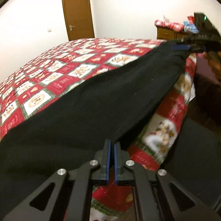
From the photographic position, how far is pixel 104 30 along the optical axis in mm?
2271

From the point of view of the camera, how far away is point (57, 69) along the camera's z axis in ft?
1.231

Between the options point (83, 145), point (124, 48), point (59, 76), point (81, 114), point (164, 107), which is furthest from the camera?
point (124, 48)

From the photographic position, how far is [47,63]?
0.509 metres

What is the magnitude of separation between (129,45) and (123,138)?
1.520 ft

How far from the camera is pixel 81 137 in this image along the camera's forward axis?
13.7 centimetres

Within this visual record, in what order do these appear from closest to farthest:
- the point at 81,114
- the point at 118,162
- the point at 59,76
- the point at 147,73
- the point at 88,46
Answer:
1. the point at 118,162
2. the point at 81,114
3. the point at 147,73
4. the point at 59,76
5. the point at 88,46

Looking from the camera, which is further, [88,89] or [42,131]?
[88,89]

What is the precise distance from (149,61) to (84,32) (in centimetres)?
297.0

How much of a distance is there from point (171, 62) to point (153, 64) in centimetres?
5.0

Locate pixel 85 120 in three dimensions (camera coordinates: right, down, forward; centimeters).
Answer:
(-3.8, 1.5, 15.5)

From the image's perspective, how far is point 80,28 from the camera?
6.843 ft

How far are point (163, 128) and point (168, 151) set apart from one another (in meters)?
0.048

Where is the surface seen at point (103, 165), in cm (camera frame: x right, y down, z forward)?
(-0.6, 4.2, 7.1)

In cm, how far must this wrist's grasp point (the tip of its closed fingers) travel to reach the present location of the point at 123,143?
1.8

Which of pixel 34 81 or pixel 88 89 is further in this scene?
pixel 34 81

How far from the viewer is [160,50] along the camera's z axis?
0.281 metres

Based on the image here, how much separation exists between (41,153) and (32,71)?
612 millimetres

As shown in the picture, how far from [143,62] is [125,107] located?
0.577ft

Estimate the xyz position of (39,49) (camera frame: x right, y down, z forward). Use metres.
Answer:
(-1.543, -1.347, 1.569)

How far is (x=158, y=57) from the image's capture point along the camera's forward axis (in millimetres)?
252

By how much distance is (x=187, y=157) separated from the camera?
0.478 ft

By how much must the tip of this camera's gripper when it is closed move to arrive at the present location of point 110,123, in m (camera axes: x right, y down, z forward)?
(-0.001, -0.023, 0.023)

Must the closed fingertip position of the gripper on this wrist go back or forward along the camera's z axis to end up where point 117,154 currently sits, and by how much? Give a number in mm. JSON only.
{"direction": "back", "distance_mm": 43}

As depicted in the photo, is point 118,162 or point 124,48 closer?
point 118,162

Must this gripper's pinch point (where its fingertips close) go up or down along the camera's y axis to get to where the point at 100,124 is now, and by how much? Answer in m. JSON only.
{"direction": "up", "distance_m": 0.022}

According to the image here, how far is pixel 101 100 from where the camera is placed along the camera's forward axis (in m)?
0.179
